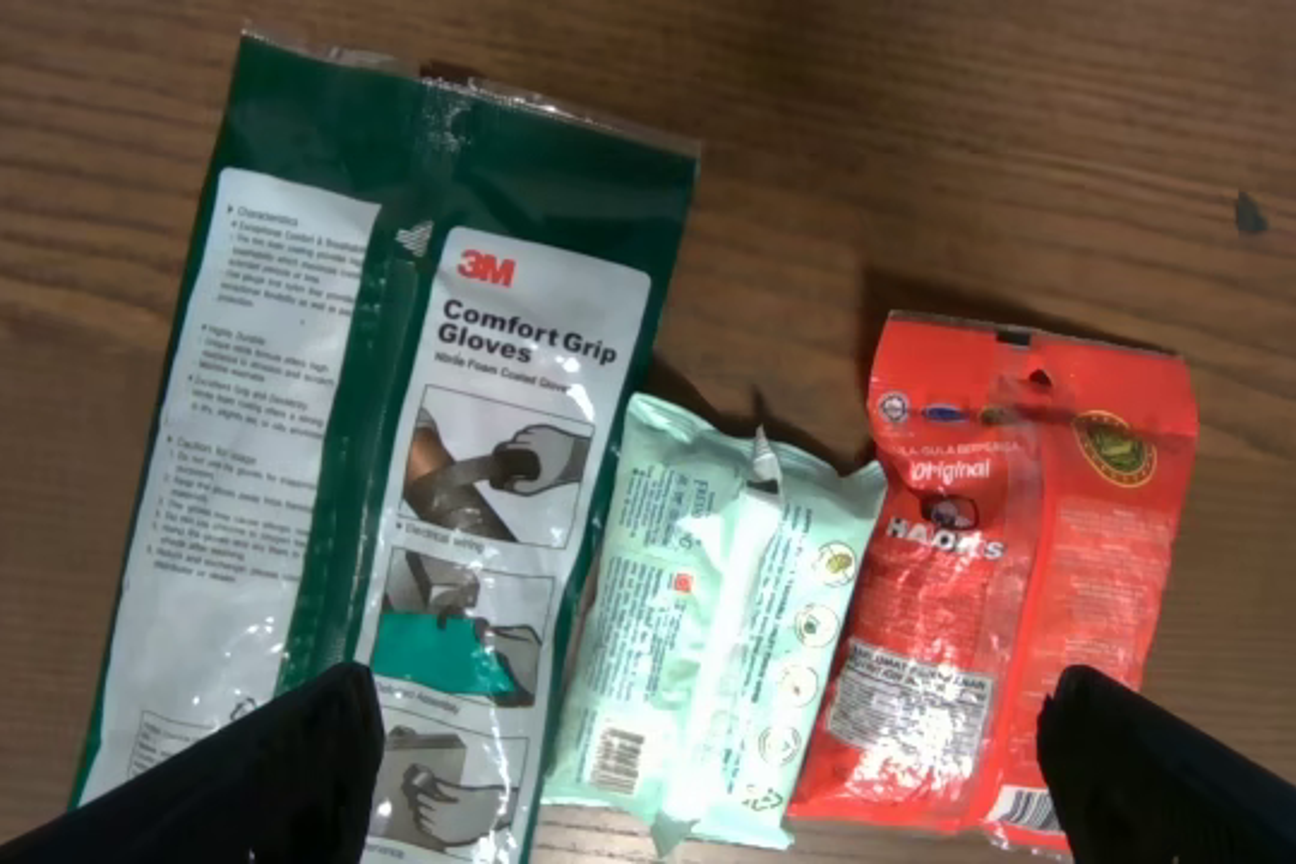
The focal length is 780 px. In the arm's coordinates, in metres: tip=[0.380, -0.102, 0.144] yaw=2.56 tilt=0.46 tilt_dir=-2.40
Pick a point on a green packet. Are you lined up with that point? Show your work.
Green packet: pixel (740, 524)
Going straight down, the gripper lands at: (647, 545)
Offset right in the image ≈ 0.027 m
Offset up in the image ≈ 0.007 m
Image right, in the arm's axes = (cos(yaw), sin(yaw)) = (cos(2.56), sin(2.56)) = (-0.836, 0.549)
Image up, in the arm's axes = (-sin(yaw), cos(yaw)) = (-0.549, -0.836)
Move = offset right · image right + offset up · image up = 0.027 · (-0.836, 0.549) + 0.007 · (-0.549, -0.836) = (-0.026, 0.009) m
Goal = tip + move = (0.380, -0.102) + (-0.026, 0.009) = (0.354, -0.093) m
Distance to move = √((-0.026)² + 0.009²) = 0.028 m
Lined up (within 0.02 m)? 0.028 ≥ 0.02, so no
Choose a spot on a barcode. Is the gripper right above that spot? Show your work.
Barcode: pixel (618, 754)
Going straight down, the gripper lands at: (647, 545)
Offset right in the image ≈ -0.008 m
Offset up in the image ≈ -0.063 m
Image right, in the arm's axes = (cos(yaw), sin(yaw)) = (cos(2.56), sin(2.56)) = (-0.836, 0.549)
Image up, in the arm's axes = (-sin(yaw), cos(yaw)) = (-0.549, -0.836)
Move = offset right · image right + offset up · image up = -0.008 · (-0.836, 0.549) + (-0.063) · (-0.549, -0.836) = (0.041, 0.048) m
Goal = tip + move = (0.380, -0.102) + (0.041, 0.048) = (0.421, -0.054) m
Distance to move = √(0.041² + 0.048²) = 0.063 m
Lined up (within 0.02 m)? 0.063 ≥ 0.02, so no
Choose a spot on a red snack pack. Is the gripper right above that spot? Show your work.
Red snack pack: pixel (1033, 423)
Going straight down, the gripper lands at: (647, 545)
Offset right in the image ≈ 0.115 m
Offset up in the image ≈ 0.036 m
Image right, in the arm's axes = (cos(yaw), sin(yaw)) = (cos(2.56), sin(2.56)) = (-0.836, 0.549)
Image up, in the arm's axes = (-sin(yaw), cos(yaw)) = (-0.549, -0.836)
Move = offset right · image right + offset up · image up = 0.115 · (-0.836, 0.549) + 0.036 · (-0.549, -0.836) = (-0.116, 0.033) m
Goal = tip + move = (0.380, -0.102) + (-0.116, 0.033) = (0.264, -0.069) m
Distance to move = √((-0.116)² + 0.033²) = 0.121 m
Lined up (within 0.02 m)? 0.121 ≥ 0.02, so no
